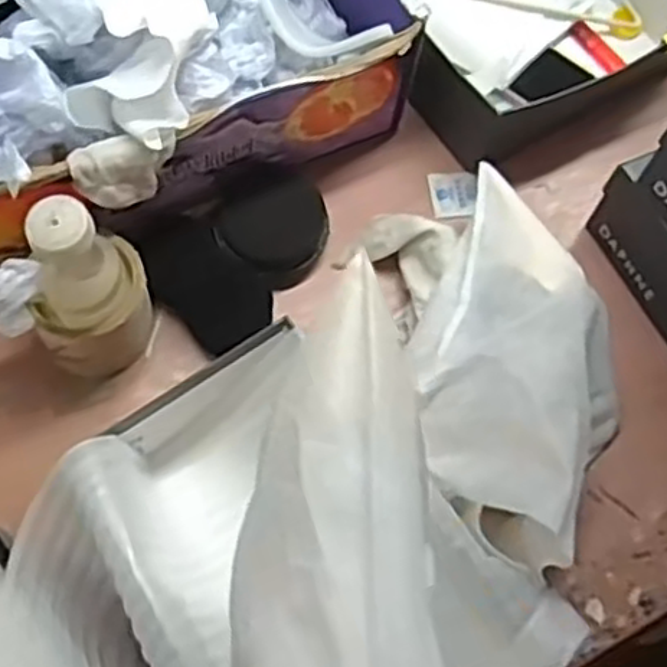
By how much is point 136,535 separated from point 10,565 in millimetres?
97

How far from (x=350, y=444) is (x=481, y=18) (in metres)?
0.537

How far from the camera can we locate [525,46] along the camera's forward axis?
0.799 meters

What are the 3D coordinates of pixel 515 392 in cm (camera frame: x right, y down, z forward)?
(11.5, 3.5, 59.6)

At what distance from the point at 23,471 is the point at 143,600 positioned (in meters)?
0.191

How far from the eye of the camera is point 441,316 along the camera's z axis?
0.689 m

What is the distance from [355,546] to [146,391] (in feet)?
1.194

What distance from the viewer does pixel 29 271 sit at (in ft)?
2.051

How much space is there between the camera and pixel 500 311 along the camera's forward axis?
67.4cm

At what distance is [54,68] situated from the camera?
0.697m

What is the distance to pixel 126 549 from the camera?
563mm

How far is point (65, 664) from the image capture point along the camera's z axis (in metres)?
0.592

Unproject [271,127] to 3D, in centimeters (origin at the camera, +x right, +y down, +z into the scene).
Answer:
(-4.9, -16.1, 69.1)

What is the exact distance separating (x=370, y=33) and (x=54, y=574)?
44.3 cm

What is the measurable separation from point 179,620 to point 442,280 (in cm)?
30.7

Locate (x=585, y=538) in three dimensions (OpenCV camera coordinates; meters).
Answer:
(0.183, 0.145, 0.696)

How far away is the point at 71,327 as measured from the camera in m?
0.632

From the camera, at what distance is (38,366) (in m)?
0.700
